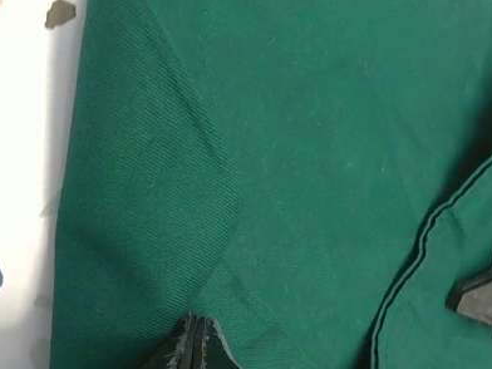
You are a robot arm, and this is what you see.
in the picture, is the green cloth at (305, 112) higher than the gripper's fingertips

yes

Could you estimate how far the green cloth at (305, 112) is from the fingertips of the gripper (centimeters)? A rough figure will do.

9 centimeters

